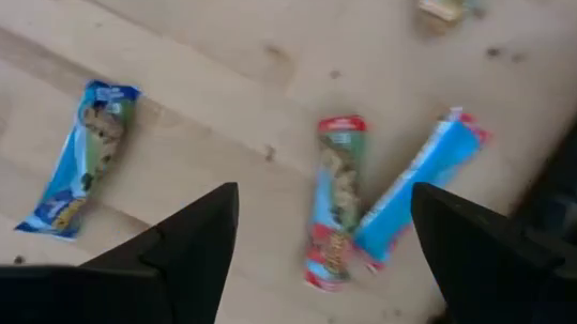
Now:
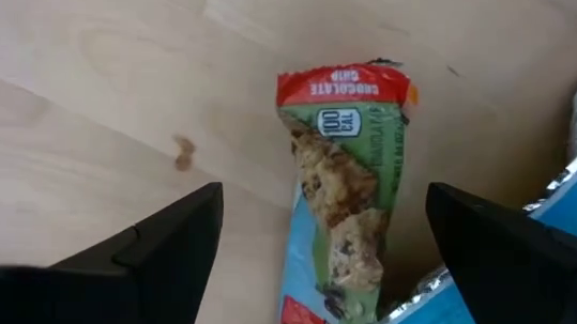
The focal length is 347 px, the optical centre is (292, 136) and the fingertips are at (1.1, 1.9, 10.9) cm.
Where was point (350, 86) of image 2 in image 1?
[345, 124]
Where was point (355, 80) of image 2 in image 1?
[347, 122]
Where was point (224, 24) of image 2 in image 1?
[293, 99]
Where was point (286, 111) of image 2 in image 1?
[319, 134]
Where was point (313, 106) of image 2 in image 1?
[331, 131]
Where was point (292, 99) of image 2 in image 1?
[324, 128]
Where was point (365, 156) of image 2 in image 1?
[350, 150]
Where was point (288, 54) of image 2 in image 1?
[320, 112]
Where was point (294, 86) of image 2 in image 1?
[323, 124]
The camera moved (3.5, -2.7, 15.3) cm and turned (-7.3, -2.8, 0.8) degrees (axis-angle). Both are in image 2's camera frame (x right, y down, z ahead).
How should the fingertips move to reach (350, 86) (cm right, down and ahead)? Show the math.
Same point in image 1: (345, 124)
Lens distortion: small
Without the rotation = (345, 124) rotated by (7.3, 2.8, -0.8) degrees = (363, 78)
Disparity in x = 363 - 350 = 13 px
Pixels from centre = 363 - 292 = 71 px
Depth = (focal length * move right - pixels from centre * move ahead) / disparity = (347 * 3.5 - 71 * 15.3) / 13 = (1214.5 - 1086.3) / 13 = 128.2 / 13 = 9.9 cm
Right of the camera = (x - centre x) * depth / focal length = (350 - 292) * 9.9 / 347 = 1.7 cm
Down from the camera = (y - centre y) * depth / focal length = (86 - 136) * 9.9 / 347 = -1.4 cm
Offset = (right, down, depth) - fingertips = (1.7, -1.4, 9.9) - (1.1, 1.9, 10.9) = (0.6, -3.3, -1.0) cm
Between the fingers? no
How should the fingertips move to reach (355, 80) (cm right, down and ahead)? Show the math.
Same point in image 1: (347, 122)
Lens distortion: small
Without the rotation = (347, 122) rotated by (7.3, 2.8, -0.8) degrees = (365, 76)
Disparity in x = 365 - 355 = 10 px
Pixels from centre = 365 - 292 = 73 px
Depth = (focal length * move right - pixels from centre * move ahead) / disparity = (347 * 3.5 - 73 * 15.3) / 10 = (1214.5 - 1116.9) / 10 = 97.6 / 10 = 9.8 cm
Right of the camera = (x - centre x) * depth / focal length = (355 - 292) * 9.8 / 347 = 1.8 cm
Down from the camera = (y - centre y) * depth / focal length = (80 - 136) * 9.8 / 347 = -1.6 cm
Offset = (right, down, depth) - fingertips = (1.8, -1.6, 9.8) - (1.1, 1.9, 10.9) = (0.7, -3.5, -1.1) cm
Between the fingers? no
